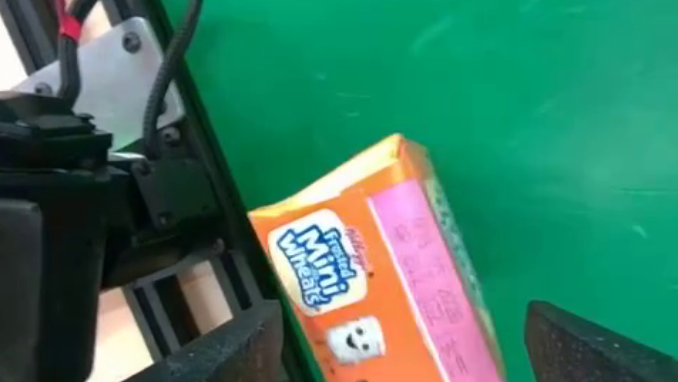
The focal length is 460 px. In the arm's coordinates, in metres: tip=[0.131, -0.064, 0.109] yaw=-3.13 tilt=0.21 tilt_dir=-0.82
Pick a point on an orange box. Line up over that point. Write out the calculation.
Orange box: at (361, 237)
Spot straight below the gripper: (405, 319)
Offset right in the image ≈ -0.009 m
Offset up in the image ≈ 0.021 m
Image right, in the arm's axes = (cos(yaw), sin(yaw)) = (cos(-3.13), sin(-3.13)) = (-1.000, -0.012)
Image up, in the arm's axes = (-sin(yaw), cos(yaw)) = (0.012, -1.000)
Move = offset right × image right + offset up × image up = -0.009 × (-1.000, -0.012) + 0.021 × (0.012, -1.000) = (0.009, -0.021) m
Target = tip + move = (0.131, -0.064) + (0.009, -0.021) = (0.140, -0.085) m
Length of the move = √(0.009² + (-0.021)²) = 0.023 m
Already lined up (within 0.02 m)? 0.023 ≥ 0.02, so no
